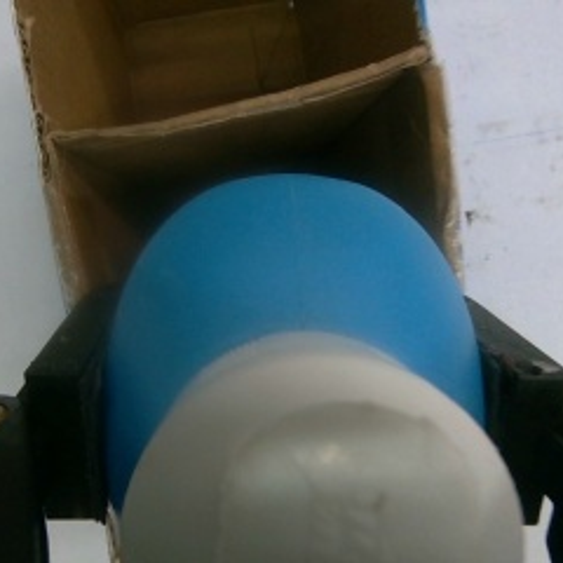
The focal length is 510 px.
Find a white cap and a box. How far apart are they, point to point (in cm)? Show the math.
White cap: at (315, 463), depth ≈ 5.1 cm
Box: at (198, 92), depth ≈ 28.0 cm
Difference across the image ≈ 12.4 cm
Depth difference = 28.0 − 5.1 = 22.9 cm
Distance = √(difference across the image² + depth difference²) = √(12.4² + 22.9²) = 26.0 cm
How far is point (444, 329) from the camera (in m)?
0.08
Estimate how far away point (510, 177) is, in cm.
28.1
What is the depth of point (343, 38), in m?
0.20
